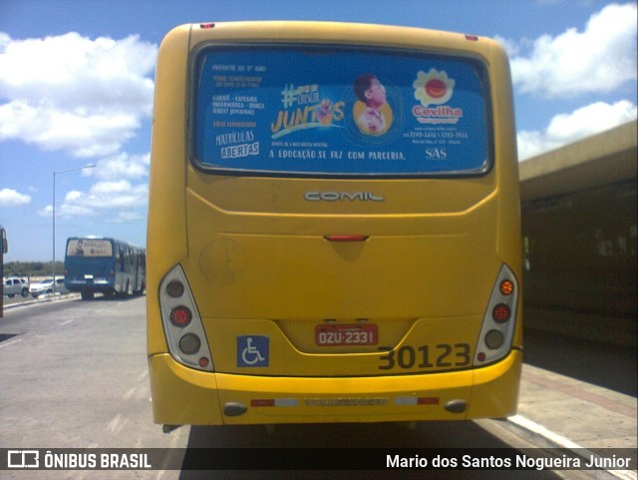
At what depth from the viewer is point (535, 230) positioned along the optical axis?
18672 millimetres

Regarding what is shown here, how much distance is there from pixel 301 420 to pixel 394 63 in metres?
2.58

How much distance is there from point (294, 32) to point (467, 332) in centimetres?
242

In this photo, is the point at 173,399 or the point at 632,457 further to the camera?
the point at 632,457

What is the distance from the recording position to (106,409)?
7.52m

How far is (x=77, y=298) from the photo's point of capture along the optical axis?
2894cm

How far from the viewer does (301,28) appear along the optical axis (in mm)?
4641

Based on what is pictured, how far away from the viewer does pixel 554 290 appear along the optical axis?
17562mm

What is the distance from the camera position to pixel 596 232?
51.3ft

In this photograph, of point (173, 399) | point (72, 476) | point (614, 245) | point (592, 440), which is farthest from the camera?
point (614, 245)

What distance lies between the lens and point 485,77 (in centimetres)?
482

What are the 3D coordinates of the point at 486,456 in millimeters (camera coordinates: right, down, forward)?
(1522, 1959, 5949)

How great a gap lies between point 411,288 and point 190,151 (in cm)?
177

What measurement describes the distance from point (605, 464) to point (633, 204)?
9598 millimetres

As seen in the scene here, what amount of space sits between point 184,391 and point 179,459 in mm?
1860

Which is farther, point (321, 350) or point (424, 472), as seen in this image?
point (424, 472)

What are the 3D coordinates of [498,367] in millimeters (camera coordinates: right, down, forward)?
(1257, 892, 4590)

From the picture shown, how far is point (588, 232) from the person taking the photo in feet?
52.4

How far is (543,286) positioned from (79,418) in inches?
563

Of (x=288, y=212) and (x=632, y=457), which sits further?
(x=632, y=457)

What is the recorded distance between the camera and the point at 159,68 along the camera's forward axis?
178 inches

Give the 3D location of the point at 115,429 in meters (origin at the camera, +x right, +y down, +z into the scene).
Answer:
(-2.07, 1.92, 6.67)

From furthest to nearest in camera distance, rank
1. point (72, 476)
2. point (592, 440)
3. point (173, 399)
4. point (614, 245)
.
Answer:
1. point (614, 245)
2. point (592, 440)
3. point (72, 476)
4. point (173, 399)
